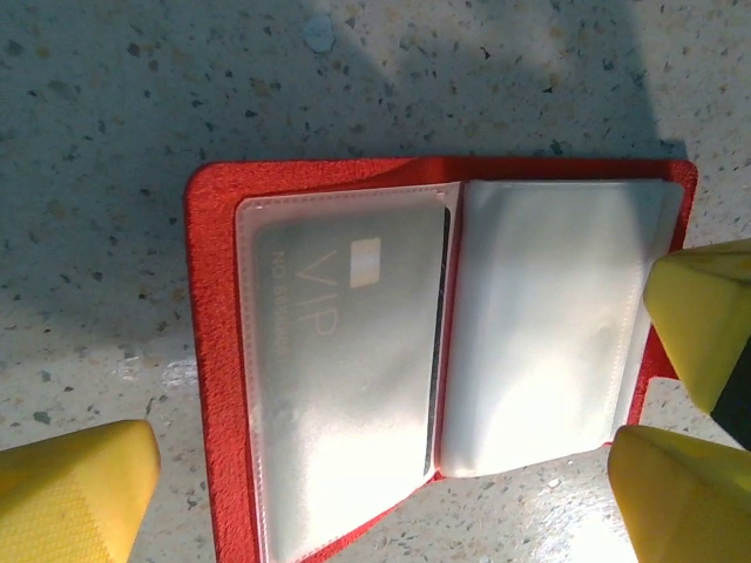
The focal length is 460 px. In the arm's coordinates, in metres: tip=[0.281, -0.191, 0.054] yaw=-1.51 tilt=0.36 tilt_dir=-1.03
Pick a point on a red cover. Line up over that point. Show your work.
Red cover: at (217, 188)
Where the gripper would land: (353, 393)
Error right in the picture: about -0.027 m
Error up in the picture: about 0.053 m
Picture right, in the arm's axes = (cos(yaw), sin(yaw)) = (cos(-1.51), sin(-1.51)) = (0.061, -0.998)
Picture up, in the arm's axes = (-sin(yaw), cos(yaw)) = (0.998, 0.061)
Move = error right * picture right + error up * picture up = -0.027 * (0.061, -0.998) + 0.053 * (0.998, 0.061) = (0.051, 0.030) m
New position = tip + move = (0.281, -0.191) + (0.051, 0.030) = (0.332, -0.161) m
Length of the move = sqrt(0.051^2 + 0.030^2) = 0.059 m
Lined up before moving (within 0.02 m)? 0.059 >= 0.02, so no
